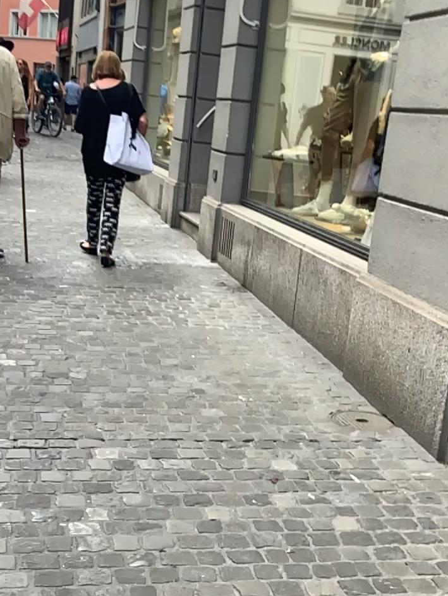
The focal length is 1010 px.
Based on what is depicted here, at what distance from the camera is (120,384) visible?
15.0 ft

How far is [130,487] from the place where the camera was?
136 inches

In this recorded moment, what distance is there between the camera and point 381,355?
467cm

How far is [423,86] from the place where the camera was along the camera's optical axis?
4.45 metres

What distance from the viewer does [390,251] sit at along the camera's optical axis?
4701 mm

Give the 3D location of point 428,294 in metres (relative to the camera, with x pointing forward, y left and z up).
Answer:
(4.31, -0.88, 0.02)

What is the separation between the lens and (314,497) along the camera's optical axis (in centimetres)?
348

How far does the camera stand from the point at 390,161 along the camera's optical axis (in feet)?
15.6

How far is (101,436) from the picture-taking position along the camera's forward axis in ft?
12.8

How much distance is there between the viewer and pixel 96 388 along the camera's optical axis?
4483mm
